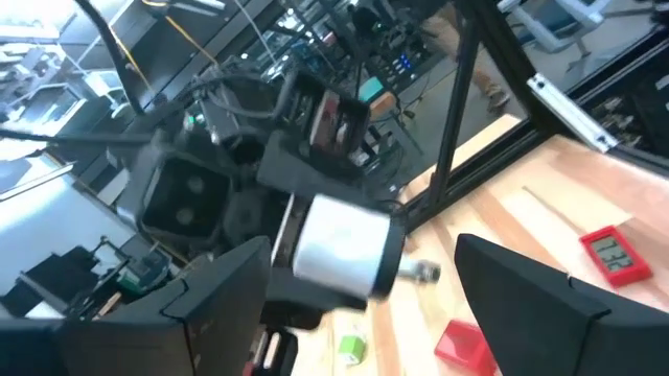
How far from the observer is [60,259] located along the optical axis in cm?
367.3

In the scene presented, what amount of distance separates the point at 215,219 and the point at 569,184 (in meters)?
0.483

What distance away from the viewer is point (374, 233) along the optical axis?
11.9 centimetres

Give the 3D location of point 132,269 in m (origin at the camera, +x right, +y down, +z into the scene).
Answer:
(-2.671, 1.025, 4.387)

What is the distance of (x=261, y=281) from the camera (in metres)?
0.095

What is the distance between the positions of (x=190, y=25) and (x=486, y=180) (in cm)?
468.3

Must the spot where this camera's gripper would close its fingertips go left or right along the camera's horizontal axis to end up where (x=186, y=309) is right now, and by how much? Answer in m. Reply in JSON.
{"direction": "left", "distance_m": 0.037}

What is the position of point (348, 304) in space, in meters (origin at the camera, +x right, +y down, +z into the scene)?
(0.005, 0.045, 0.134)

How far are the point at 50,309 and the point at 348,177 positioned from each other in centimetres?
422.3

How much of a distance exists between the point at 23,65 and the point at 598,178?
4.565 meters

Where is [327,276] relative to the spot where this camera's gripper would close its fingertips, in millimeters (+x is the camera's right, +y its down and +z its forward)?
(-13, 10, 8)

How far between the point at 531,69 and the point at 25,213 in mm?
5007

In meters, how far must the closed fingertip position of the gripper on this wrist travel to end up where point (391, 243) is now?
0.013

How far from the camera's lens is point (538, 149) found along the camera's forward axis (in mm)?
576

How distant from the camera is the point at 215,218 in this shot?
191 mm

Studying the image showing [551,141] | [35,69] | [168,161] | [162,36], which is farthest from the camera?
[162,36]

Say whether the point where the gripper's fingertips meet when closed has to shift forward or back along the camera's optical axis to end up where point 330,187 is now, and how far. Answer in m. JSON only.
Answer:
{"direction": "forward", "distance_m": 0.060}

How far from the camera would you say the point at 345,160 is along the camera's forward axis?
0.669ft

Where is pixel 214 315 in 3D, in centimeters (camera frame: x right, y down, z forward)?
(-2.4, 2.5, 6.8)

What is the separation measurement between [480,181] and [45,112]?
4.651 metres

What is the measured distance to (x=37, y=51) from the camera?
10.714ft

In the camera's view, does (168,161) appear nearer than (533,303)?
No

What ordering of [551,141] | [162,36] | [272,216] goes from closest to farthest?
[272,216] → [551,141] → [162,36]

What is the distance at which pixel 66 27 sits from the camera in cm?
346.7

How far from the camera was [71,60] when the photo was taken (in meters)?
3.627

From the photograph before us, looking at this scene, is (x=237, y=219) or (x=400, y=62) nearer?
(x=237, y=219)
